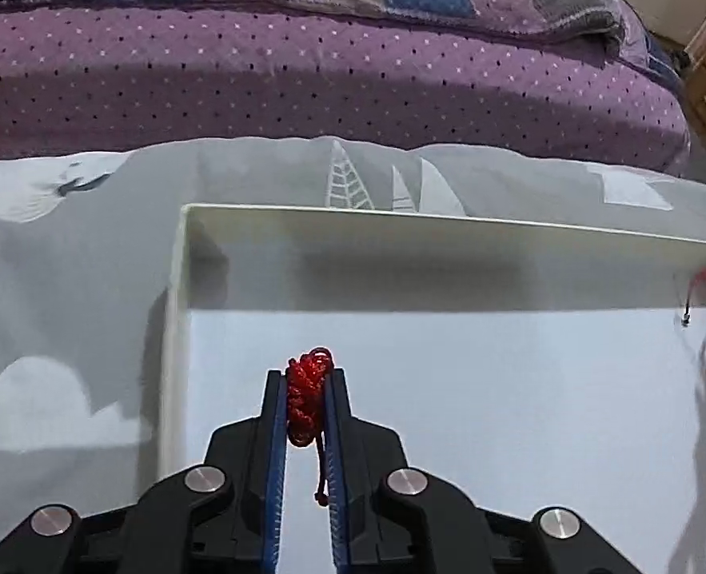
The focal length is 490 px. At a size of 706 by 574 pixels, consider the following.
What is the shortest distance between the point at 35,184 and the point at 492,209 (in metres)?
0.209

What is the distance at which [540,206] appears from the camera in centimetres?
24.2

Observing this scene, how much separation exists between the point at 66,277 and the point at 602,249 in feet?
0.746

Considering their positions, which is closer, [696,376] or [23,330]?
[23,330]

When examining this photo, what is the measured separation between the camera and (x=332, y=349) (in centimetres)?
18.1

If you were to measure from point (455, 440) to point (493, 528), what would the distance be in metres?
0.109

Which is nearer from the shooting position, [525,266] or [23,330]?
[23,330]

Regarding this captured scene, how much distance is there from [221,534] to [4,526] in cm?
11.9

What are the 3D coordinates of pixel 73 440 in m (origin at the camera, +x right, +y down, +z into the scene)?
(-0.092, 0.053, 0.142)

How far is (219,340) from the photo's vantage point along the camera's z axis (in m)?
0.172

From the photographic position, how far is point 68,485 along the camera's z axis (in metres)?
0.134

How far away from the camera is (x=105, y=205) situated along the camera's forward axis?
0.182m

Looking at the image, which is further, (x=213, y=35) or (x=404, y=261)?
(x=213, y=35)

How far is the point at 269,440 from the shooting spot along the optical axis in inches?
3.54

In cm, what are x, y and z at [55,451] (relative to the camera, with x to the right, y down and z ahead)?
(-9.8, 5.7, 13.8)

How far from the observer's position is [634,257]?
21.6 centimetres

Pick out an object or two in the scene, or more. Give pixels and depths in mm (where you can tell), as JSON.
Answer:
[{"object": "bunched red cord", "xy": [309, 396]}, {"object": "white tray", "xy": [448, 228], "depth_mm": 181}]

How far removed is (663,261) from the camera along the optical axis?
22.5 cm
